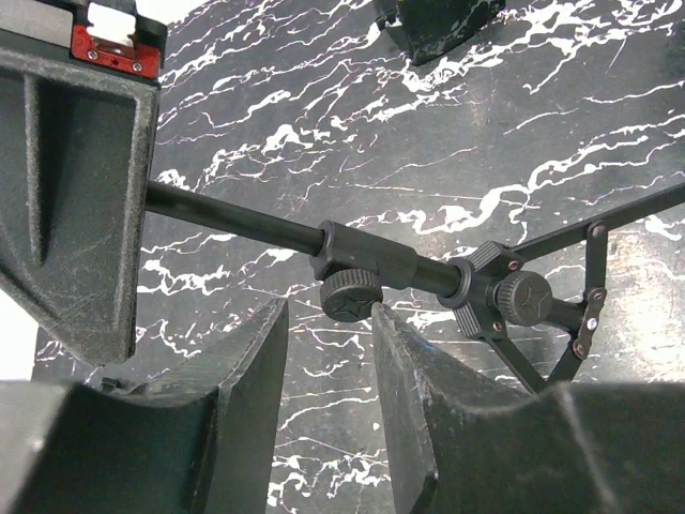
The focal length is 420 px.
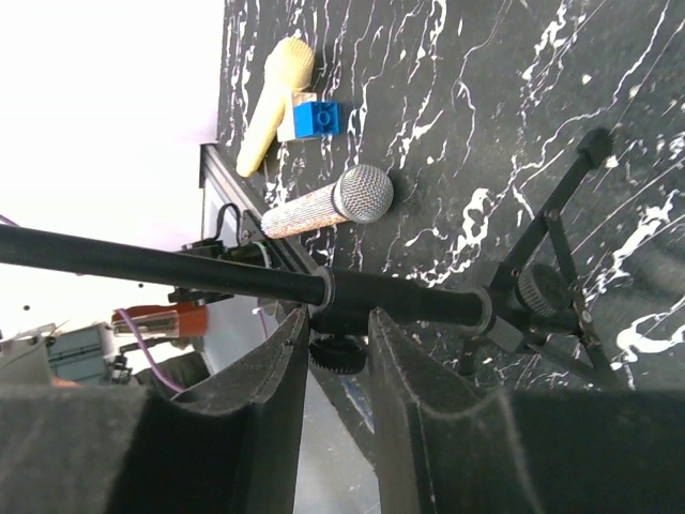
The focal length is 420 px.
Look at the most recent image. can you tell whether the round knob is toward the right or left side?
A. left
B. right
B.
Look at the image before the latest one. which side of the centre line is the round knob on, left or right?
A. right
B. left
A.
